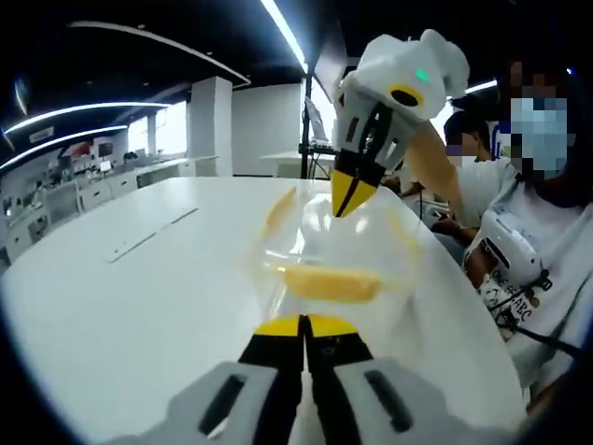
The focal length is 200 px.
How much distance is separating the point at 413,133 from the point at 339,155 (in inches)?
3.27

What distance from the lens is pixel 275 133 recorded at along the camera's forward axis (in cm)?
465.0

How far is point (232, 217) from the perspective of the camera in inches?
16.70

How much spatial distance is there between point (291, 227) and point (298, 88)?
509.3 centimetres

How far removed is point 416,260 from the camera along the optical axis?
0.858 ft

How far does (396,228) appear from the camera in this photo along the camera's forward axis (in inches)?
14.75

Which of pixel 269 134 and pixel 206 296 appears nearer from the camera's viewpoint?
pixel 206 296

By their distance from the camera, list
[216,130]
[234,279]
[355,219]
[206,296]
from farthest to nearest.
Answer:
[216,130], [355,219], [234,279], [206,296]

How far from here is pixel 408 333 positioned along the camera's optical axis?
5.76 inches

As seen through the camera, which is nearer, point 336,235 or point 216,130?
point 336,235

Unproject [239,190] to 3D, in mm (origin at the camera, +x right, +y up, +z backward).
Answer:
(-199, 112, -664)

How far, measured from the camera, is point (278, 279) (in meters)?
0.234

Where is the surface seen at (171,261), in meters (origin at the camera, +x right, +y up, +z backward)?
(-0.192, -0.059, -0.255)

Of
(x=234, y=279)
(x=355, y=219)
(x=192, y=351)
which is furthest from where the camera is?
(x=355, y=219)

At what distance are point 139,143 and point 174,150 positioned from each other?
1.785 meters

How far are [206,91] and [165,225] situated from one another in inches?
177.01

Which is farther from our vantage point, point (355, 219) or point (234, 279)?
point (355, 219)

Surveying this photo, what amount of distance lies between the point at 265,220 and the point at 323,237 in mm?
136

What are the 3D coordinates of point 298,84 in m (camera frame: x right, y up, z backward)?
(0.027, 3.496, -4.129)

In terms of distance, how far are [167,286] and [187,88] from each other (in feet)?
18.228

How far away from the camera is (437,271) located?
0.756 ft

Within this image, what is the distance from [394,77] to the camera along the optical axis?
0.095 metres

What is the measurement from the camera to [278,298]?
0.666 feet
